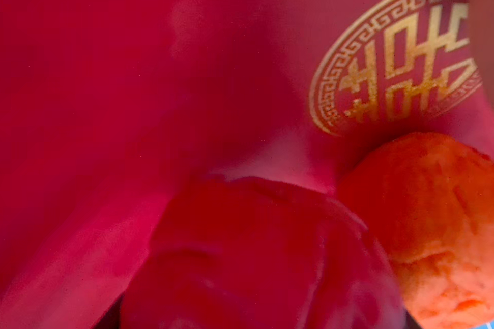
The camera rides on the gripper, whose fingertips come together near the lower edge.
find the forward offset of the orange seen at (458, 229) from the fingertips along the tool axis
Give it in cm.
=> 0.9 cm.
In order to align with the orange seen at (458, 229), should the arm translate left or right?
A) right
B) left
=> A
